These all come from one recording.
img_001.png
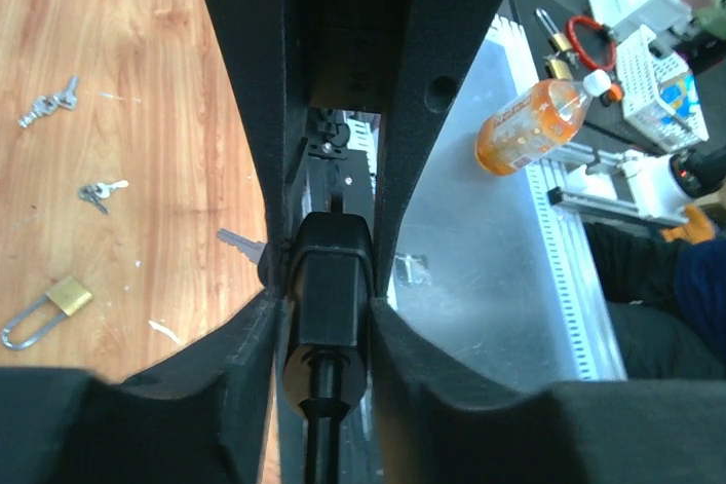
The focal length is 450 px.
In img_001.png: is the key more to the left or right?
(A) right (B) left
(B) left
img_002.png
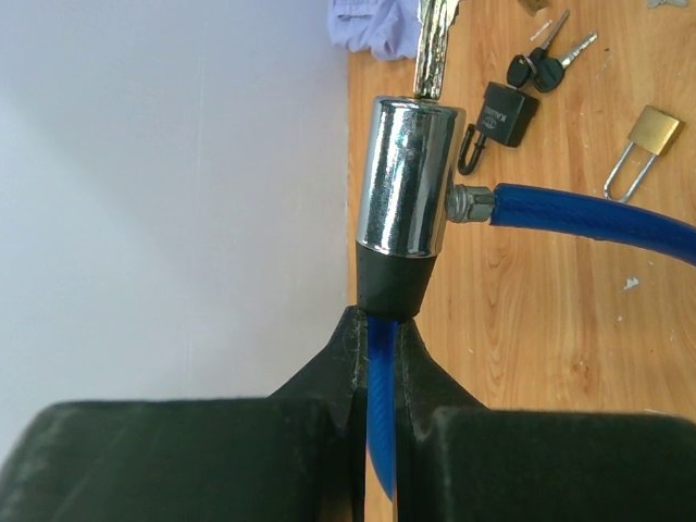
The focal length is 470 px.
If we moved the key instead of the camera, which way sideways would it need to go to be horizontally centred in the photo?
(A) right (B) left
(B) left
